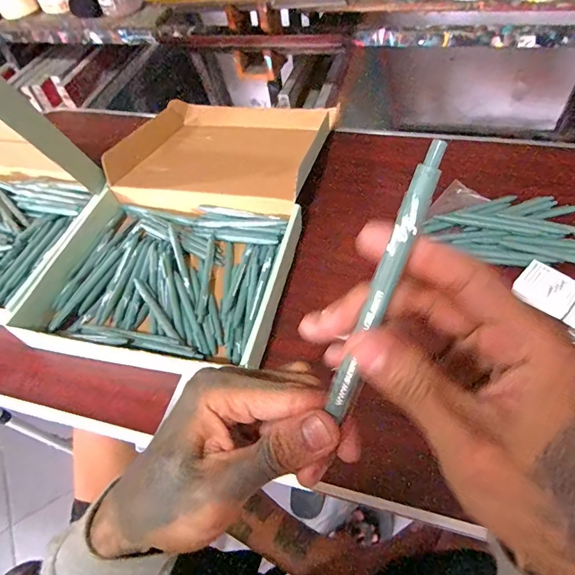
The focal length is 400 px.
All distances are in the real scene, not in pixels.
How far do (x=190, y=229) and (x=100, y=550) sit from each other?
45.7cm

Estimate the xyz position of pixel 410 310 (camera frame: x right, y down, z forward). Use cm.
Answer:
(5.6, 1.0, 18.3)

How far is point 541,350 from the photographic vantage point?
15.7 cm

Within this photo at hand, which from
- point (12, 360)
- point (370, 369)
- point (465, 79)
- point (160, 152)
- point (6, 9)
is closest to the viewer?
point (370, 369)

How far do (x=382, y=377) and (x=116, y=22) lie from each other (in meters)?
1.06

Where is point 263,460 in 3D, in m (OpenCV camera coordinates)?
(-0.011, 0.081, 0.190)

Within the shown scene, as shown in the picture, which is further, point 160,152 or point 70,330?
point 160,152

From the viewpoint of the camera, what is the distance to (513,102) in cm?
150.9

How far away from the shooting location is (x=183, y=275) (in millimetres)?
546

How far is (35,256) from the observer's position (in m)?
0.57

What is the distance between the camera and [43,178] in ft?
2.19

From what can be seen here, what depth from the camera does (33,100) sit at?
1030 millimetres

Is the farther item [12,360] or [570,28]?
[570,28]

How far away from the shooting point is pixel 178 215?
2.003 feet

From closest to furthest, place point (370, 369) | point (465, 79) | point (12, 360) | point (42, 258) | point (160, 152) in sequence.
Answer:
point (370, 369)
point (12, 360)
point (42, 258)
point (160, 152)
point (465, 79)

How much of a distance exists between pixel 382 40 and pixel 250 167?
15.39 inches

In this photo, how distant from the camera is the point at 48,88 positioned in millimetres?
1017

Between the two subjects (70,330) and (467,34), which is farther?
(467,34)

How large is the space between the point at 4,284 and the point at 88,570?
431 mm

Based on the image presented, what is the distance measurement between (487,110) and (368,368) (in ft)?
5.69

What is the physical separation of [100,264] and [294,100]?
59.9 centimetres

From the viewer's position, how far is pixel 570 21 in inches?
28.43

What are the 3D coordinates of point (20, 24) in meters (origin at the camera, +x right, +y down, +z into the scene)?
(-0.631, -0.624, 0.969)
